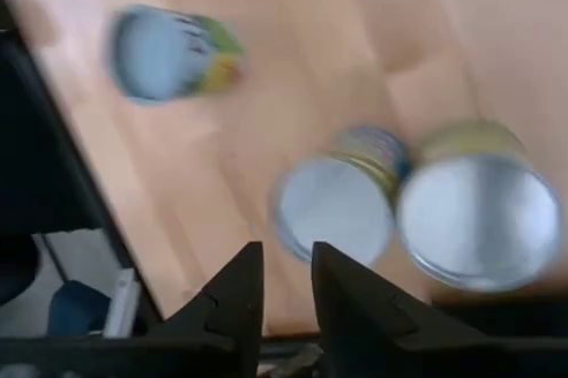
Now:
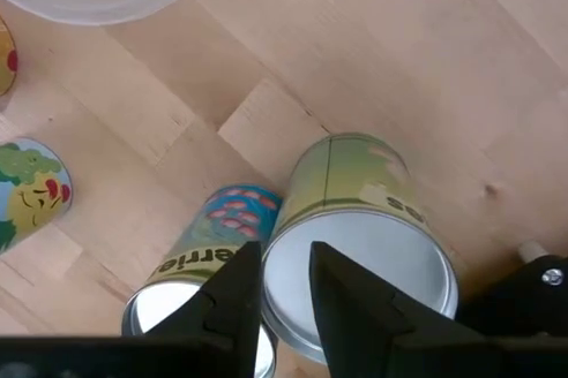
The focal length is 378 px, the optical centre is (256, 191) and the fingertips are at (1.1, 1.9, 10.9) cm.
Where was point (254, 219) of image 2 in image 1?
[384, 165]
